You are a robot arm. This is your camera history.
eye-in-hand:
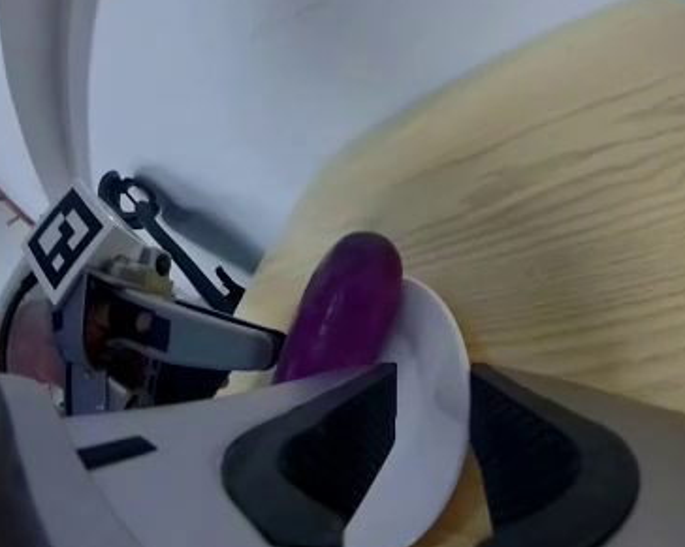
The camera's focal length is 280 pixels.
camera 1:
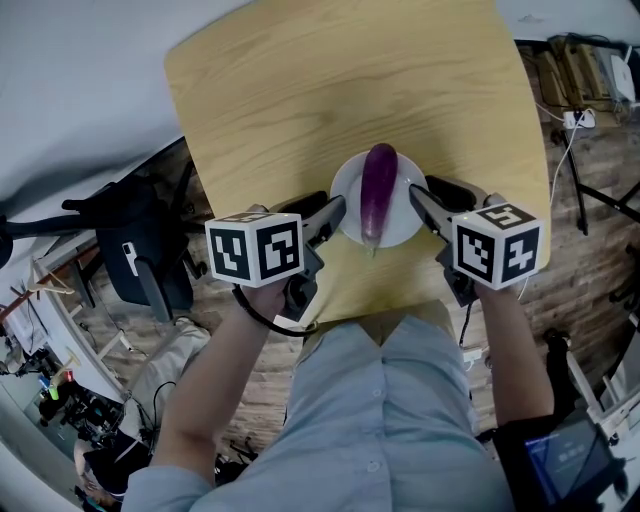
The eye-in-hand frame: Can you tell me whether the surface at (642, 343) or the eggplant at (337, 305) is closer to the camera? the surface at (642, 343)
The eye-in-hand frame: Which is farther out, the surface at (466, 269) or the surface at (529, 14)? the surface at (529, 14)
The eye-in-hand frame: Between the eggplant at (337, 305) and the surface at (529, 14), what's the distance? roughly 0.38 meters
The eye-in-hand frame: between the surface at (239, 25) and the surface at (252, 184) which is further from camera the surface at (252, 184)
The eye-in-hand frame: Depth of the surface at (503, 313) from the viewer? roughly 0.12 meters
